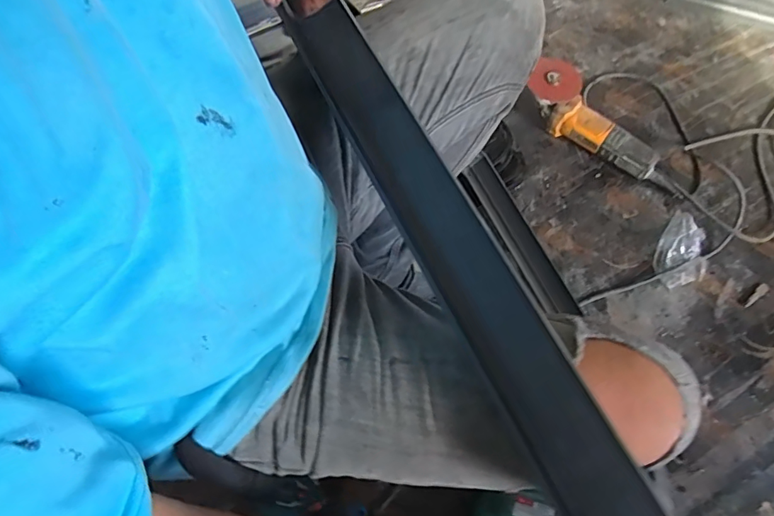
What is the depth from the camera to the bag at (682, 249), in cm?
82.0
